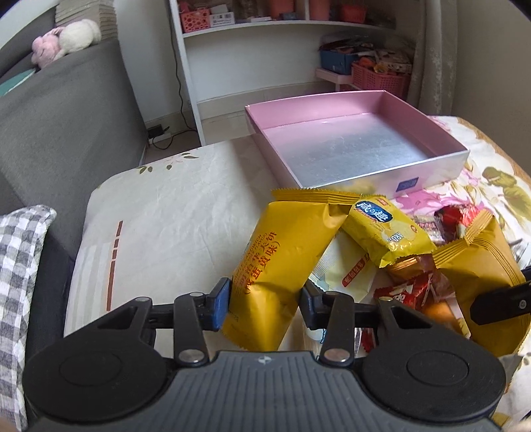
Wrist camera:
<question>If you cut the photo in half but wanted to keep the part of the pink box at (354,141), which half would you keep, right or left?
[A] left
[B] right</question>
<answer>B</answer>
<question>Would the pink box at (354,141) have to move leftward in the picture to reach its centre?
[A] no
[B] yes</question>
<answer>B</answer>
